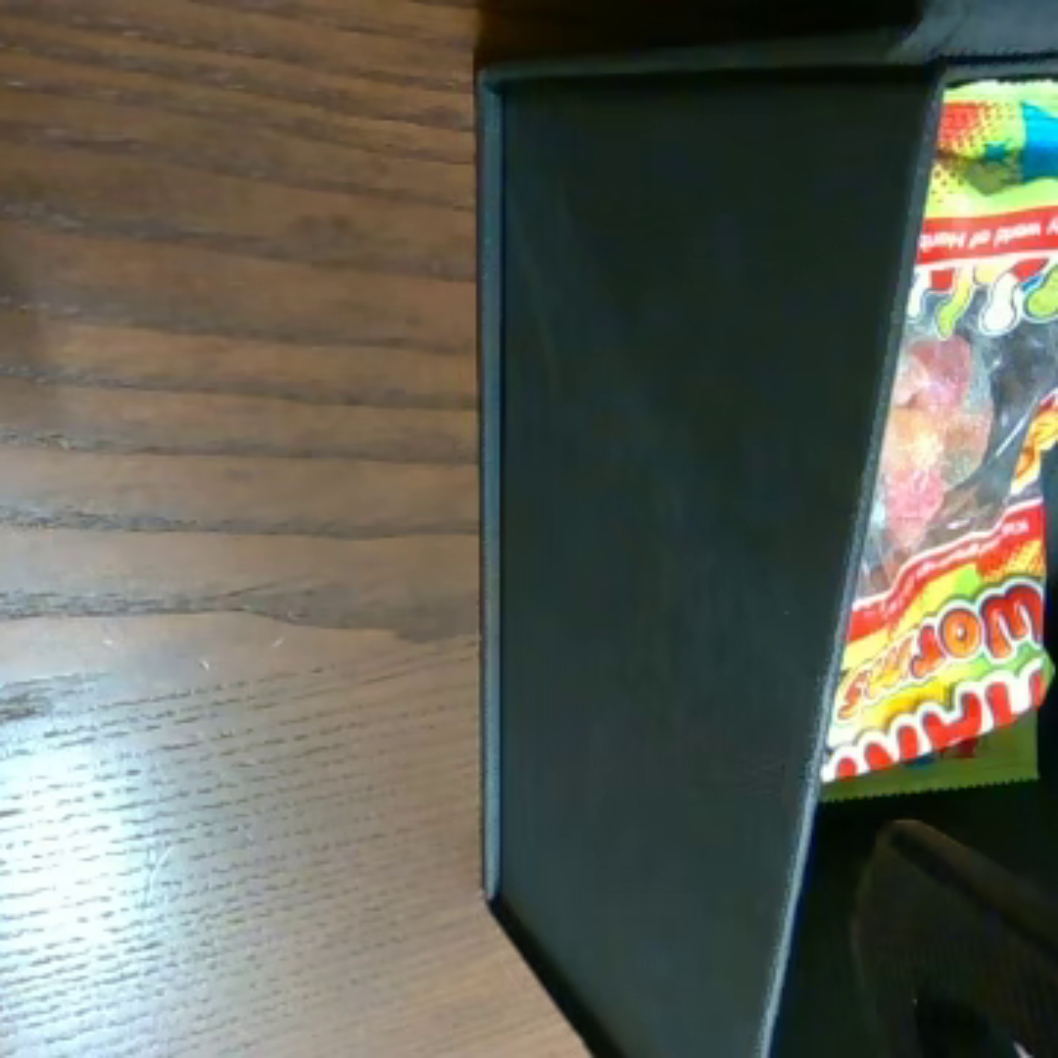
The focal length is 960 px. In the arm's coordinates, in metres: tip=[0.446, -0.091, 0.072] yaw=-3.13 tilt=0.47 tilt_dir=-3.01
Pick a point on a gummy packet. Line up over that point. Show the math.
Gummy packet: at (1047, 145)
Spot straight below the gripper: (193, 562)
Gap right in the picture ≈ 0.164 m
Gap up in the picture ≈ 0.067 m
Picture right, in the arm's axes = (cos(yaw), sin(yaw)) = (cos(-3.13), sin(-3.13)) = (-1.000, -0.012)
Picture up, in the arm's axes = (-sin(yaw), cos(yaw)) = (0.012, -1.000)
Move = gap right * picture right + gap up * picture up = 0.164 * (-1.000, -0.012) + 0.067 * (0.012, -1.000) = (-0.163, -0.069) m
Goal = tip + move = (0.446, -0.091) + (-0.163, -0.069) = (0.283, -0.160) m
Distance to move = sqrt((-0.163)^2 + (-0.069)^2) = 0.177 m
Lined up already (within 0.02 m)? 0.177 >= 0.02, so no
